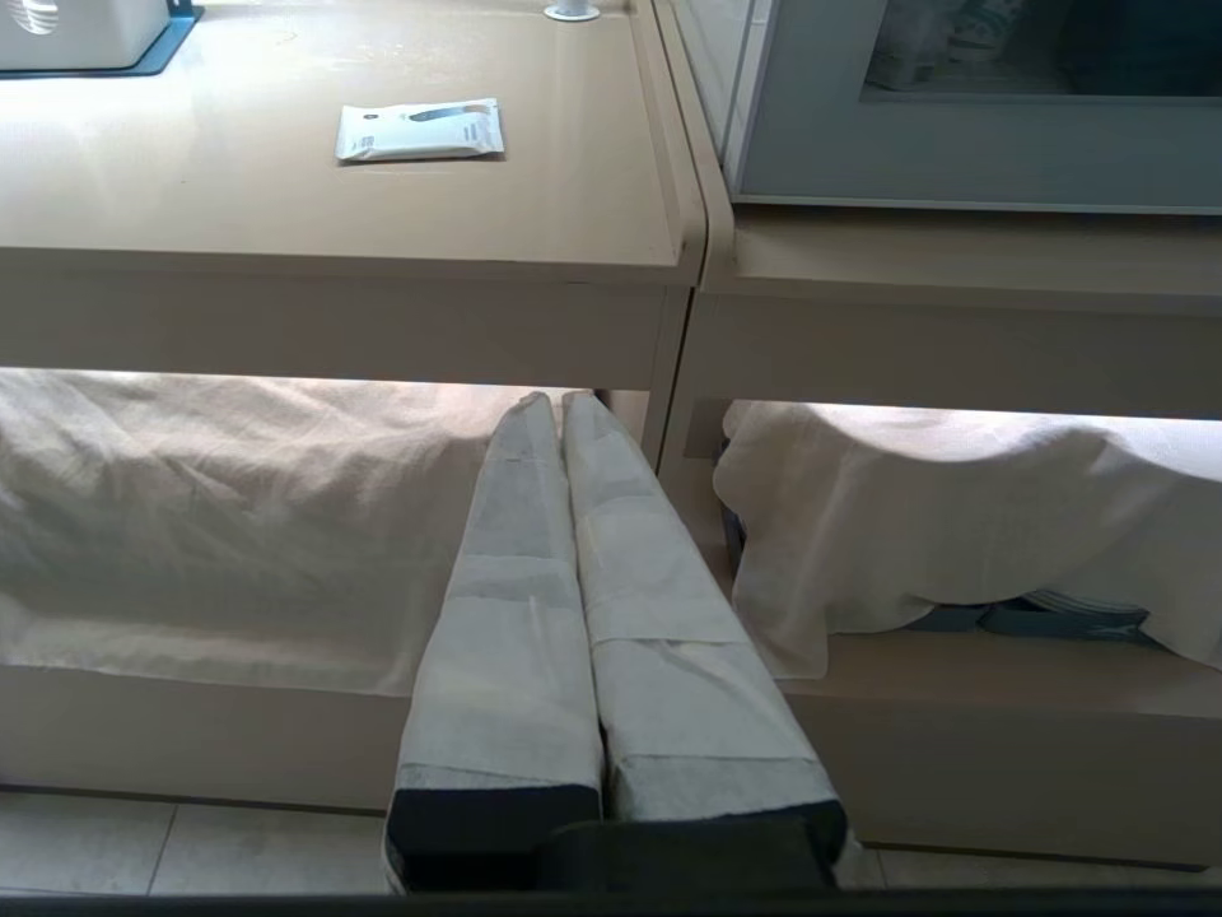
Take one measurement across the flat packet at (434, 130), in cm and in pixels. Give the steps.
Real size ≈ 12.3 cm
Opposite edges: (336, 135), (500, 127)
Size in pixels = √((500 - 336)² + (135 - 127)²) = 164 px
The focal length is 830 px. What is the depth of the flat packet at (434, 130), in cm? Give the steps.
Distance = focal length · real size / size in pixels = 830 · 12.3 / 164 = 62.2 cm
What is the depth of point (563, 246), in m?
0.509
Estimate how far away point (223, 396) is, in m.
0.856
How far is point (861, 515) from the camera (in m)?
0.779
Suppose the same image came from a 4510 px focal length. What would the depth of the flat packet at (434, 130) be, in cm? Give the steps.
Distance = focal length · real size / size in pixels = 4510 · 12.3 / 164 = 338.2 cm
